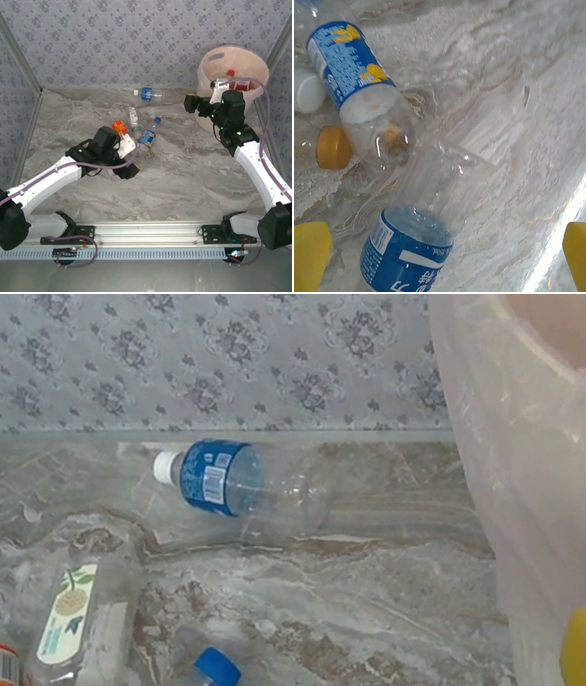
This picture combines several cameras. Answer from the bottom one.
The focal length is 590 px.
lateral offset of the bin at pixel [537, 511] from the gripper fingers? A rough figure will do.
right by 69 millimeters

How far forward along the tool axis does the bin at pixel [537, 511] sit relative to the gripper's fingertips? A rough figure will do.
57 millimeters

